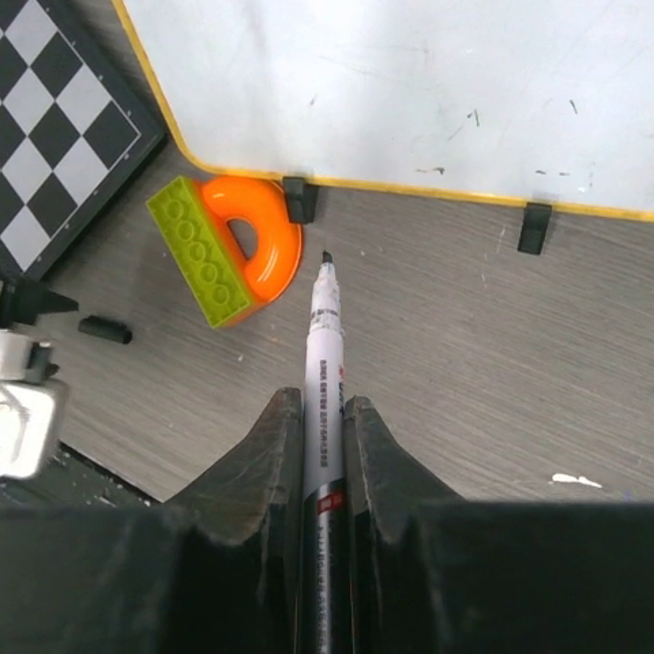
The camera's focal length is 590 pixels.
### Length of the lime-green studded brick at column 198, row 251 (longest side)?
9.7 cm or so.

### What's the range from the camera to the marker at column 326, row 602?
It's about 10.2 cm away.

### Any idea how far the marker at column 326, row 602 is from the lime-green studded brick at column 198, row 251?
It's about 31.1 cm.

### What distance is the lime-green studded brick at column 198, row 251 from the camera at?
Looks like 38.3 cm.

